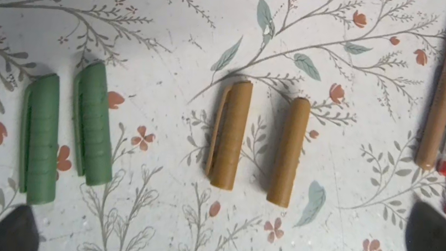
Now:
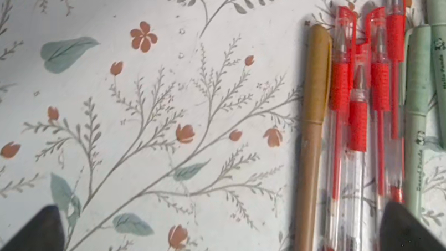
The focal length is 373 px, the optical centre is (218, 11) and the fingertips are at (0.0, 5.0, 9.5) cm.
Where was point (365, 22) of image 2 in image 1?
out of view
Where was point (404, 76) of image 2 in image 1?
out of view
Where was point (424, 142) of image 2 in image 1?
out of view
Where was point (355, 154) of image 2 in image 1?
out of view
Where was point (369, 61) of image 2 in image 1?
out of view
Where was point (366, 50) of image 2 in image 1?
out of view
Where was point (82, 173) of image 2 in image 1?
[281, 8]
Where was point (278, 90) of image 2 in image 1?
[432, 24]
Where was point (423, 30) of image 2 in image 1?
out of view
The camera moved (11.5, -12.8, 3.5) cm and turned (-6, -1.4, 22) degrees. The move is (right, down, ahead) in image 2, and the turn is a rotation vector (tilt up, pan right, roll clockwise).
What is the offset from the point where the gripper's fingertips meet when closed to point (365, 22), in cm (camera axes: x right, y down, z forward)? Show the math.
Same point in image 1: out of view, so can't triangulate
Depth ≈ 25.8 cm
Right of the camera = (x - centre x) · depth / focal length = (365 - 218) · 25.8 / 373 = 10.2 cm
Down from the camera = (y - centre y) · depth / focal length = (22 - 11) · 25.8 / 373 = 0.8 cm
From the fingertips = (right, down, depth) - fingertips = (10.2, 0.8, 25.8) - (0.0, 5.0, 9.5) = (10.2, -4.2, 16.3) cm
If I closed now, would that point be between the fingertips? no
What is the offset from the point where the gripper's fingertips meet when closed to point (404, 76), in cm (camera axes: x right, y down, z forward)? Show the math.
Same point in image 1: out of view, so can't triangulate
Depth ≈ 25.0 cm
Right of the camera ≈ 12.5 cm
Down from the camera ≈ 4.1 cm
From the fingertips = (right, down, depth) - fingertips = (12.5, 4.1, 25.0) - (0.0, 5.0, 9.5) = (12.5, -0.9, 15.5) cm
If I closed now, would that point be between the fingertips? no
